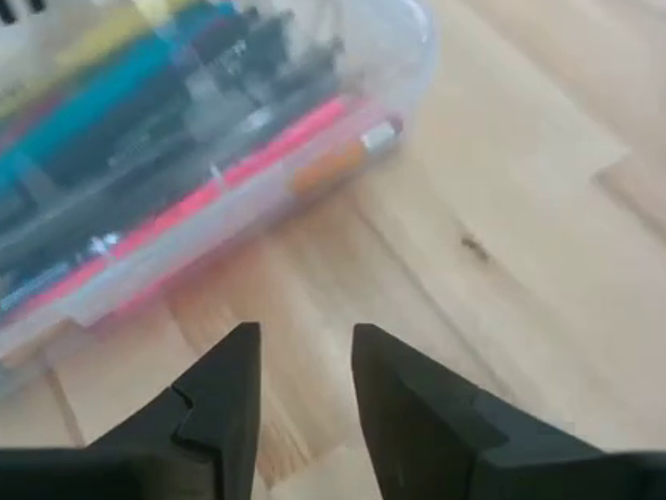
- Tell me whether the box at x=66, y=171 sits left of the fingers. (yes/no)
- Yes
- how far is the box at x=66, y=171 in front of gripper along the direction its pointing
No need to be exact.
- 9 centimeters from the fingertips.
